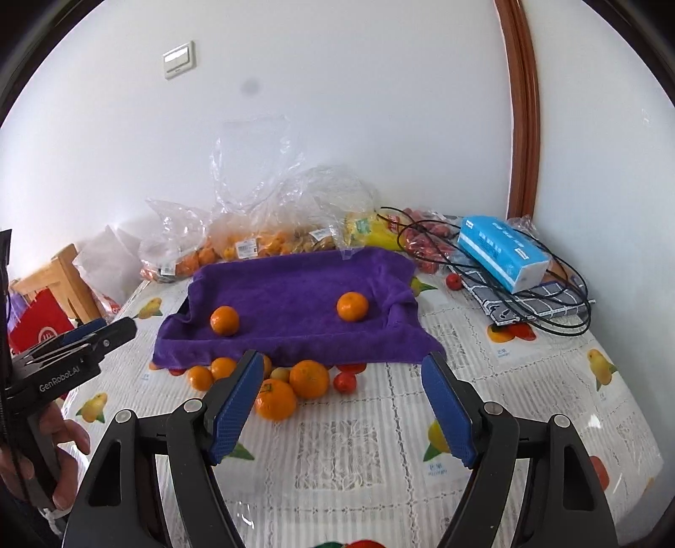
The spot at (230,97) and the spot at (160,342): which is further from the camera?
The spot at (230,97)
How far would I have to move to get from the spot at (381,422) to the spot at (232,357) in a straight line?
189 millimeters
which one closer to camera, the spot at (319,332) or the spot at (557,260)?
The spot at (319,332)
camera to the spot at (232,357) distance pls
288 millimeters
I need to know if the spot at (381,422) is closer than 100 millimeters to the camera.
No
What depth does the camera see the spot at (537,145) at?
412 millimeters
